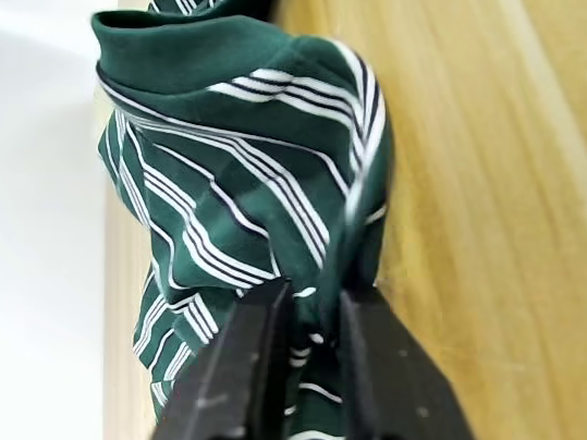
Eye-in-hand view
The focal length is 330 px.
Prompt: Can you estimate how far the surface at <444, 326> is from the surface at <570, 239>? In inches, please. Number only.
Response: 1.3

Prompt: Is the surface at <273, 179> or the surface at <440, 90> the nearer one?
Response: surface at <440, 90>

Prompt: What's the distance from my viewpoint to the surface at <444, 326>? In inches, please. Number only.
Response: 3.1

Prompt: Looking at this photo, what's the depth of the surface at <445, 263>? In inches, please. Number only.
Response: 3.2

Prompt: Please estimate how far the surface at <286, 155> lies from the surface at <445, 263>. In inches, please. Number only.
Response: 2.3

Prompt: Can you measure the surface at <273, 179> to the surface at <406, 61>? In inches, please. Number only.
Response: 2.0

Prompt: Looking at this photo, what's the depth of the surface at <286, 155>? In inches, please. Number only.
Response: 4.2

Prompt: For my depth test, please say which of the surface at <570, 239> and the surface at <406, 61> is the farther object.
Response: surface at <406, 61>

